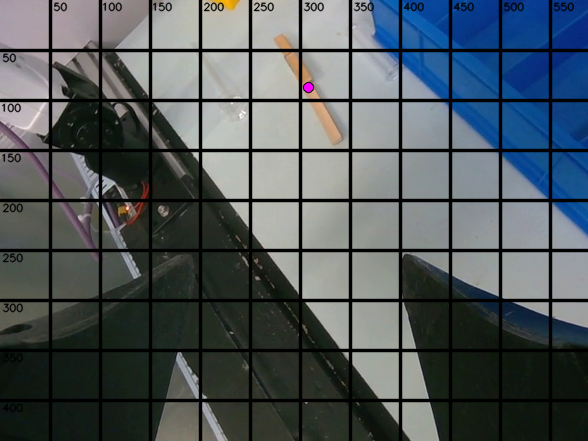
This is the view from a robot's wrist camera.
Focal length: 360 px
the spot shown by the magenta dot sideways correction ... Right by 13 mm.
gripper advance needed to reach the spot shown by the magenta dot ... 315 mm.
